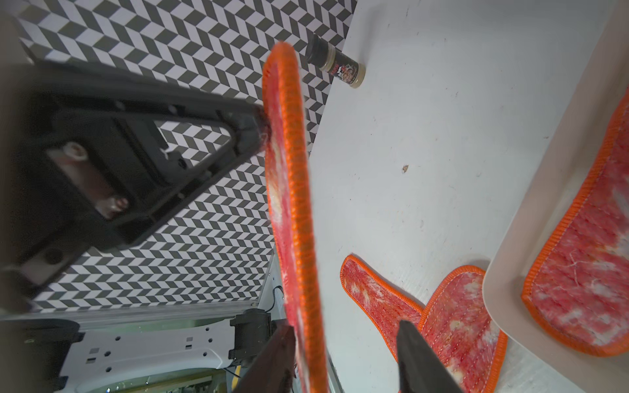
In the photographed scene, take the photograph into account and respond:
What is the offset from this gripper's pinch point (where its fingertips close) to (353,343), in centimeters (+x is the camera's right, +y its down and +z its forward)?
(3.7, 14.8, 24.3)

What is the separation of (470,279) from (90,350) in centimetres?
48.3

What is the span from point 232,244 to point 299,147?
0.646 metres

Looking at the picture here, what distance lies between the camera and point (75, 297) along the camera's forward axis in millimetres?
526

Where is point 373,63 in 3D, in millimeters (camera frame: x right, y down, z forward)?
(77, -228, 378)

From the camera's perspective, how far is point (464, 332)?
20.1 centimetres

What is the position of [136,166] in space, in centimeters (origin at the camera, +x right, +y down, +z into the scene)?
(-8.8, -1.6, 9.9)

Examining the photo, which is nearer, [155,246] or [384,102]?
[384,102]

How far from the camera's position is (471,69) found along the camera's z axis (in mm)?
234

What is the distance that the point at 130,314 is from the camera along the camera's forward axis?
1.944ft

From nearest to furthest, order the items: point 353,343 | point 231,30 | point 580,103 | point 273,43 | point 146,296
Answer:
point 580,103, point 353,343, point 231,30, point 273,43, point 146,296

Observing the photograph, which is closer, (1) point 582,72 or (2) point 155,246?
(1) point 582,72

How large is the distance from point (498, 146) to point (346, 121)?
0.272 meters

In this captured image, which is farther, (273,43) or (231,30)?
(273,43)

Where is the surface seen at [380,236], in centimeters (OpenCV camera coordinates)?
(7.5, 4.3, 31.4)

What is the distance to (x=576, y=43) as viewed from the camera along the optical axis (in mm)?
169

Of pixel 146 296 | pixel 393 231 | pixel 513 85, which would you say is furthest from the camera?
pixel 146 296

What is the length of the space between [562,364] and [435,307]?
0.099 m

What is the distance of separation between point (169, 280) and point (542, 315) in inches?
29.91

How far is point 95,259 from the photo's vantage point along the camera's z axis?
1.666ft

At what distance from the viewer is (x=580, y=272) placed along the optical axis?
0.141 meters

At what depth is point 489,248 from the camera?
0.200 metres

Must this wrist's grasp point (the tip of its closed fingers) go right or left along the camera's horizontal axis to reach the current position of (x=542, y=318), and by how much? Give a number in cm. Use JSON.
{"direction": "right", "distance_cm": 15.0}

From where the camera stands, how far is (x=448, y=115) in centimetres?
24.9

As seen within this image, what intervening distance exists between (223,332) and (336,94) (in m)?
0.478

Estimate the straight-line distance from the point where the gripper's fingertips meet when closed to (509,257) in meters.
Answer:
0.152

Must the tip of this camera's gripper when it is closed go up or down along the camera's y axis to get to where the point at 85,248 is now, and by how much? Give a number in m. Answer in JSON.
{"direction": "up", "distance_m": 0.032}
